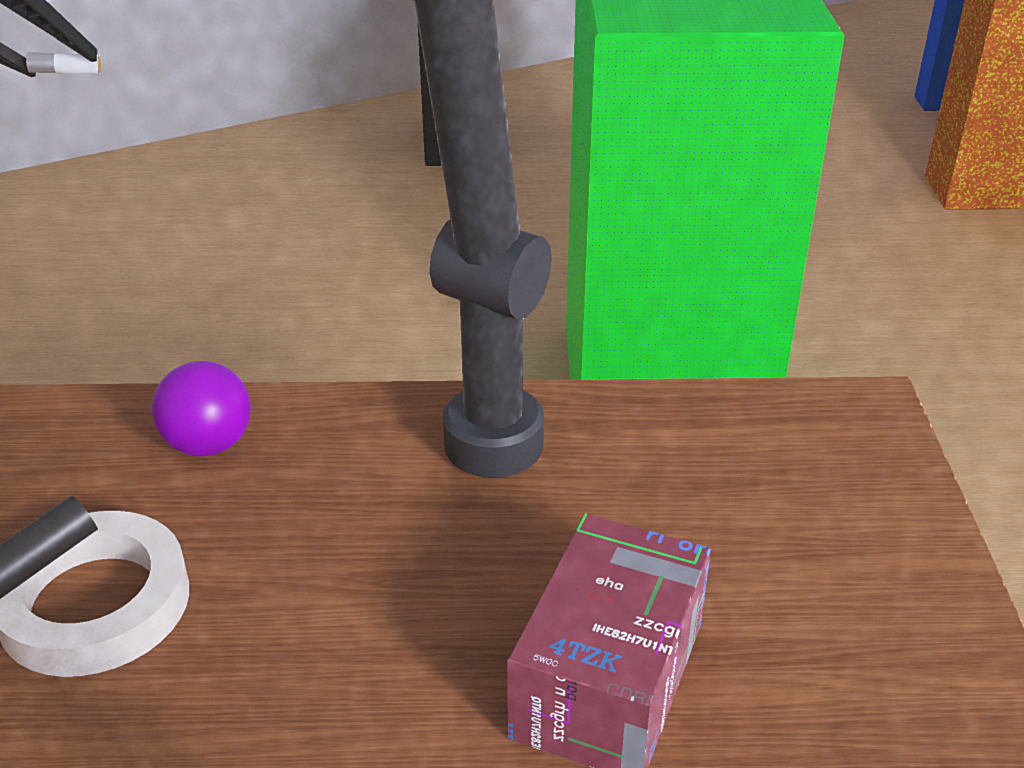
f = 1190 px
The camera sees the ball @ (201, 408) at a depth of 31.6 inches.
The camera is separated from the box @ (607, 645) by 24.5 inches.
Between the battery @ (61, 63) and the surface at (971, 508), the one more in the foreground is the battery @ (61, 63).
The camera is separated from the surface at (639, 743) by 24.1 inches.
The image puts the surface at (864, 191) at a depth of 111.3 inches.
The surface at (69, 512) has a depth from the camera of 23.3 inches.
